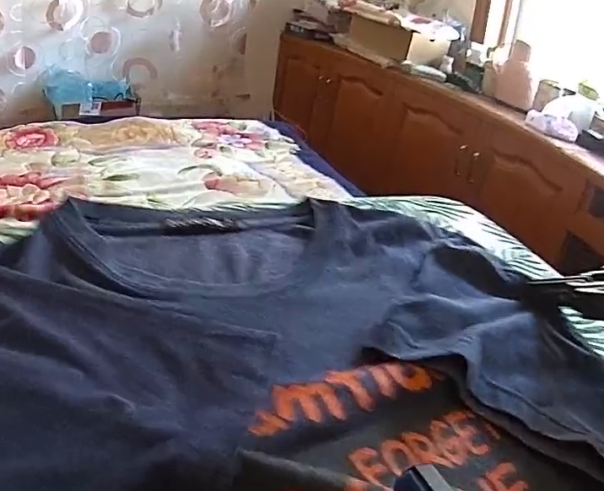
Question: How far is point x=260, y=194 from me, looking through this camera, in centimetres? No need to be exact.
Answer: roughly 111 centimetres

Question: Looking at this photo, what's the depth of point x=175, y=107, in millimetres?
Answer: roughly 2025 millimetres

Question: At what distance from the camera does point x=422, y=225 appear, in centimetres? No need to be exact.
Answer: roughly 42 centimetres

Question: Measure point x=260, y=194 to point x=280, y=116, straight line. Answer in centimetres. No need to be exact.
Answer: roughly 122 centimetres

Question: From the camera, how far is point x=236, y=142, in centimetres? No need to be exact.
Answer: roughly 138 centimetres

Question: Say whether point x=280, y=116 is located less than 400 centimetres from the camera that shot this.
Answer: yes

